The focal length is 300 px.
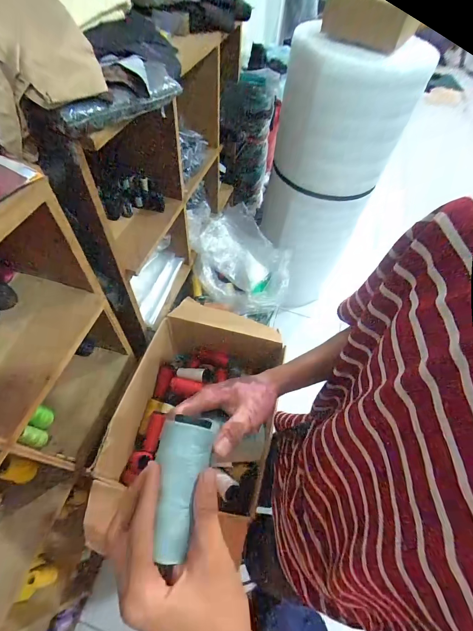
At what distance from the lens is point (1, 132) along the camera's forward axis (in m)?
0.454

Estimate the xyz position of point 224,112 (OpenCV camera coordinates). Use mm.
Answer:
(-48, -801, 1186)

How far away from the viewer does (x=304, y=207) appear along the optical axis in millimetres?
1281

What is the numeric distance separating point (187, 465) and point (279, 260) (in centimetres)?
101.6

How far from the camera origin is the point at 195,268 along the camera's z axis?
119.9 cm

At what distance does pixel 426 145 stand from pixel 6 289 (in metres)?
1.501

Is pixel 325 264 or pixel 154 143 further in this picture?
pixel 325 264

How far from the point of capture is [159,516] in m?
0.245

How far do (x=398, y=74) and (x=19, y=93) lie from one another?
3.484 ft

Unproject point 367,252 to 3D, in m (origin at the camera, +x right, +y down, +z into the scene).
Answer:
(0.687, -0.330, 1.573)

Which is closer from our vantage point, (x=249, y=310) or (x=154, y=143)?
(x=154, y=143)

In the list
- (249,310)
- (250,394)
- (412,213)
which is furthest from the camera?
(412,213)

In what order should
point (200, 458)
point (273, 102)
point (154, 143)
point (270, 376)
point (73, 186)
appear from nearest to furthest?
point (200, 458), point (270, 376), point (73, 186), point (154, 143), point (273, 102)

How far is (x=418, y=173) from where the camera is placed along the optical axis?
50.79 inches

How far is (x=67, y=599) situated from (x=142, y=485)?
103.2 centimetres

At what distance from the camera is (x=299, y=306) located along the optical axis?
70.31 inches

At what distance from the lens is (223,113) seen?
118.5cm

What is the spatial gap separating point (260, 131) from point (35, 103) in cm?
122.1

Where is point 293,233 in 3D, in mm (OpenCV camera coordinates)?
(269, -385, 1417)

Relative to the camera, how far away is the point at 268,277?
47.48 inches

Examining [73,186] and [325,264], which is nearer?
[73,186]

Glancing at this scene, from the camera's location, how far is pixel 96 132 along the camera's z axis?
0.496m

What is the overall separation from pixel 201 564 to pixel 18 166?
0.534 meters
